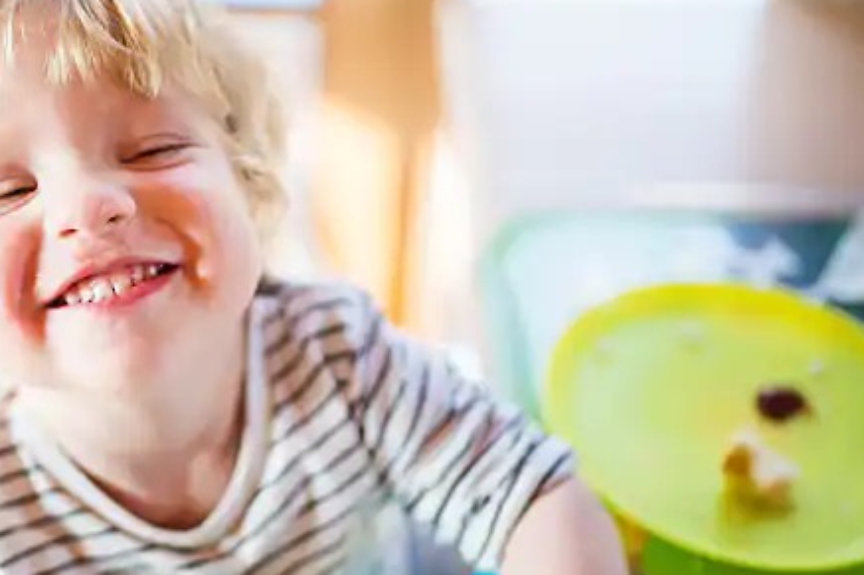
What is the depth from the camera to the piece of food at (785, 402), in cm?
82.0
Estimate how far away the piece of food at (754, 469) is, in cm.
77.6
